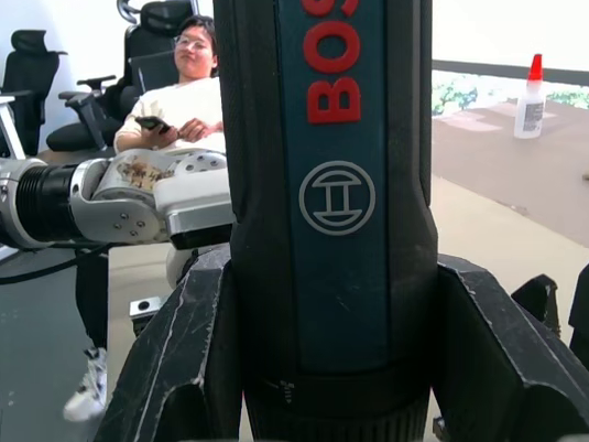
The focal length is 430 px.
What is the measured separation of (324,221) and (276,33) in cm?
2.9

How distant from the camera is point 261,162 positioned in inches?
2.63

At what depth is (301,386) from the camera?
76 mm

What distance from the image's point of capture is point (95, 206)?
283 mm

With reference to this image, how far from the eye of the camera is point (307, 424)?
0.260 feet

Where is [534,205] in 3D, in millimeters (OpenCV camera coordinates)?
(247, -16, 432)

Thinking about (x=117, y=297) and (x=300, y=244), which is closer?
(x=300, y=244)

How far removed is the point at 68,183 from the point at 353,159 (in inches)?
10.95

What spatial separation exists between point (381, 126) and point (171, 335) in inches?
1.74

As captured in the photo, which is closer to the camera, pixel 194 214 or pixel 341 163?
pixel 341 163

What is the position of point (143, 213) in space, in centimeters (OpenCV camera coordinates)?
(-10.1, -0.5, 28.5)

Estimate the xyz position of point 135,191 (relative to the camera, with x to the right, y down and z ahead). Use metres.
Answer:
(-0.105, -0.020, 0.282)

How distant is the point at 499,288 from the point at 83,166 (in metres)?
0.296

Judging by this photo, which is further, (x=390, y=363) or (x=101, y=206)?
(x=101, y=206)

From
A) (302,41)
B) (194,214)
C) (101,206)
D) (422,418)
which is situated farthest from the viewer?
(101,206)

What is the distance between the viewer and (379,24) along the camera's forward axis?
0.062 metres

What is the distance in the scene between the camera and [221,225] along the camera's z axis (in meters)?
0.196

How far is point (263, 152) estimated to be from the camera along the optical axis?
6.6cm

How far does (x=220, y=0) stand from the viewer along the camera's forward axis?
0.065m

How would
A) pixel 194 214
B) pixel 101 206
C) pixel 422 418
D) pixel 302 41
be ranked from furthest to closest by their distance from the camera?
pixel 101 206 → pixel 194 214 → pixel 422 418 → pixel 302 41

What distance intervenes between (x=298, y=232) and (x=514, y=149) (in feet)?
2.025

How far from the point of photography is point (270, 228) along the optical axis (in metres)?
0.069

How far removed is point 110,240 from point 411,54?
282 millimetres
